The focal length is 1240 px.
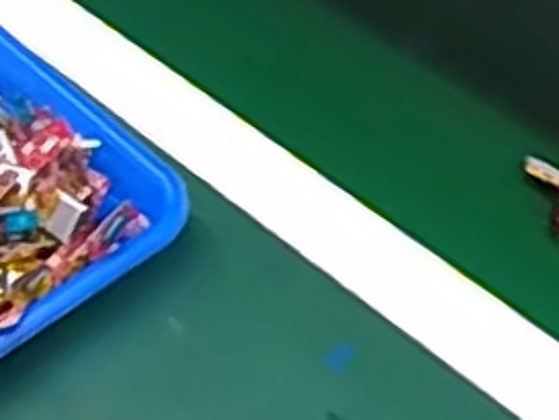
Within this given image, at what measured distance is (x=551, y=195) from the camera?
0.59 m

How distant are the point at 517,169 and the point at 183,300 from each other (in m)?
0.18

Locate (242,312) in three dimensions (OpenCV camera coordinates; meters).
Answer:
(-0.016, 0.044, 0.538)

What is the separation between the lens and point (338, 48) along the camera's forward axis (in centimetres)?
67.9

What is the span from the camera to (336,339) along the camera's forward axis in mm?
530

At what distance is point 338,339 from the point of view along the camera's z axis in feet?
1.74

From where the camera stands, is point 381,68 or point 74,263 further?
point 381,68

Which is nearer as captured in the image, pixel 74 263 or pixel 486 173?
pixel 74 263

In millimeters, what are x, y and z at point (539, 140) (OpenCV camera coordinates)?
(123, -33, 613)

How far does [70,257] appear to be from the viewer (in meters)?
0.54

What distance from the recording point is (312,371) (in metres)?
0.52

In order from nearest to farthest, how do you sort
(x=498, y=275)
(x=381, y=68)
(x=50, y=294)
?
(x=50, y=294), (x=498, y=275), (x=381, y=68)

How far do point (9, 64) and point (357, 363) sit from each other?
0.24 metres

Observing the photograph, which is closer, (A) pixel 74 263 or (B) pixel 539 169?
(A) pixel 74 263

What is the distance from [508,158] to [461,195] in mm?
28

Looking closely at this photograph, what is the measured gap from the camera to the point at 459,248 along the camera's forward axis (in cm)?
59.9

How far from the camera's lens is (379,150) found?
0.64 metres

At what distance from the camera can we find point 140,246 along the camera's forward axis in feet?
1.77

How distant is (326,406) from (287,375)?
21 mm

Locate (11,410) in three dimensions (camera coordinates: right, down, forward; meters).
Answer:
(-0.110, 0.083, 0.501)

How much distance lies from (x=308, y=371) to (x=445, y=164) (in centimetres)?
14.9

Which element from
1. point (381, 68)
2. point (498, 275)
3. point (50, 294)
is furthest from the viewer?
point (381, 68)

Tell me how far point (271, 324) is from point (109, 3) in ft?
0.83
